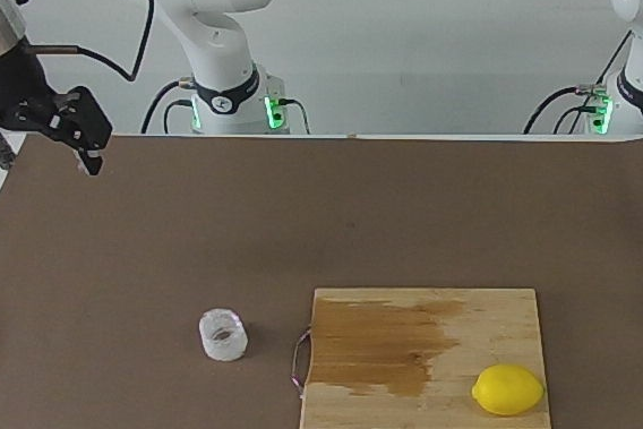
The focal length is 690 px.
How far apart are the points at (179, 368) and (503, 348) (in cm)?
45.3
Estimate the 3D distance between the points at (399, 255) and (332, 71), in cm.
99.1
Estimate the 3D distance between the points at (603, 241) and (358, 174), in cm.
42.8
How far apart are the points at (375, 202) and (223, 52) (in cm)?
38.4
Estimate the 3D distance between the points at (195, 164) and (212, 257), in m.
0.216
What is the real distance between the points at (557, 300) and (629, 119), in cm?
49.7
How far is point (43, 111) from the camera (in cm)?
64.2
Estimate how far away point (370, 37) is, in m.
1.824
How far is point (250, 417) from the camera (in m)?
0.931
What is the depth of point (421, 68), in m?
1.907
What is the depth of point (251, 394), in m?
0.949
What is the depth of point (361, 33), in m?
1.813
